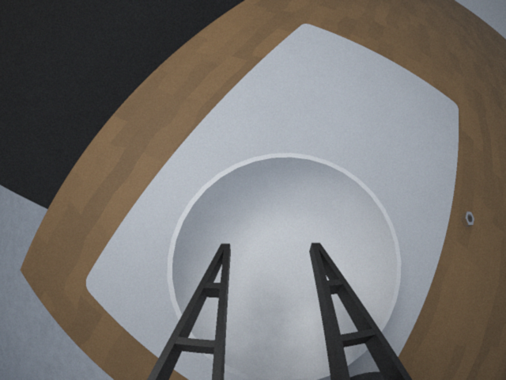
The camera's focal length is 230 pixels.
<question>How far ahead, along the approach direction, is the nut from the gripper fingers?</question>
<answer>About 3.6 cm.</answer>
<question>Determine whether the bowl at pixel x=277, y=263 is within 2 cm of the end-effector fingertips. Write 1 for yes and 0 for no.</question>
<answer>0</answer>
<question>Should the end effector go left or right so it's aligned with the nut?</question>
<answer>Right.</answer>
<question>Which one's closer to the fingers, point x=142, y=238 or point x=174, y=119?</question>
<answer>Point x=142, y=238.</answer>
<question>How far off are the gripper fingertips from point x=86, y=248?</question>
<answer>About 15.7 cm.</answer>
